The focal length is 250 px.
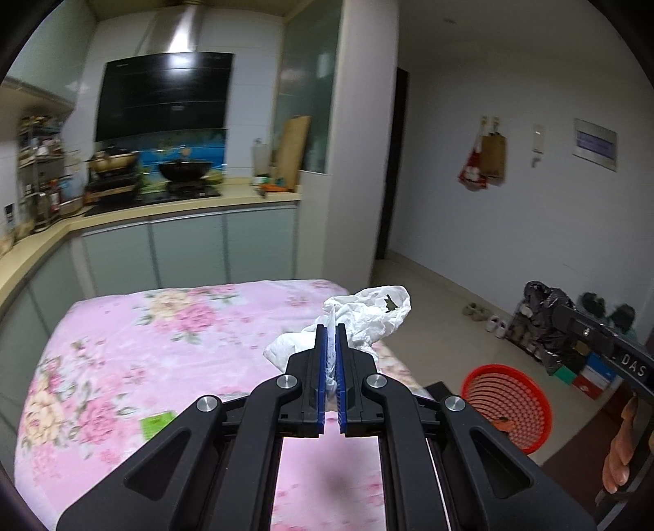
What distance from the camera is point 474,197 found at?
174.2 cm

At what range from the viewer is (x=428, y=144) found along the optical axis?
1969 mm

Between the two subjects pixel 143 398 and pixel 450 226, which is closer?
pixel 143 398

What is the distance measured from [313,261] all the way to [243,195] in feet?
1.560

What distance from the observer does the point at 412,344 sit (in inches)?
56.28

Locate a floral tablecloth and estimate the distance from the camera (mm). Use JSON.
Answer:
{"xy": [163, 327], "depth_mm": 379}

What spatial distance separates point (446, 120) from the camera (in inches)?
68.54

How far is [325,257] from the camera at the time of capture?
45.72 inches

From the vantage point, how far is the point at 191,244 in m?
1.043

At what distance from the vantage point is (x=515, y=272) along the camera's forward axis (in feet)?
5.084

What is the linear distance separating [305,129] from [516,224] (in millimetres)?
1615

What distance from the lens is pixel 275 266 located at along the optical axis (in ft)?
4.434

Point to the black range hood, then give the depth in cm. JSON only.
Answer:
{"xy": [163, 96], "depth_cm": 94.9}

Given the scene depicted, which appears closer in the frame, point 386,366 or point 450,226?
point 386,366

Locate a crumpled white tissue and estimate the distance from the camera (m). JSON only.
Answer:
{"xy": [368, 315], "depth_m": 0.134}

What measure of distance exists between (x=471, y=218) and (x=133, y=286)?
7.720 feet

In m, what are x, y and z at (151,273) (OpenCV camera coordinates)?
(-0.824, 0.012, 0.979)

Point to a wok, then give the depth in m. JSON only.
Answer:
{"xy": [186, 170], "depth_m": 1.026}

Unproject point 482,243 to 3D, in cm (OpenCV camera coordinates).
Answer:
(127.3, -22.9, 177.1)

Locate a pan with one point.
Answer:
(112, 157)

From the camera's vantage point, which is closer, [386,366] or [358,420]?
[358,420]

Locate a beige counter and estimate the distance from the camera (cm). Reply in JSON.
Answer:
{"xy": [196, 204], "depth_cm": 99.0}

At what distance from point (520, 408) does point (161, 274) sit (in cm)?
137.8
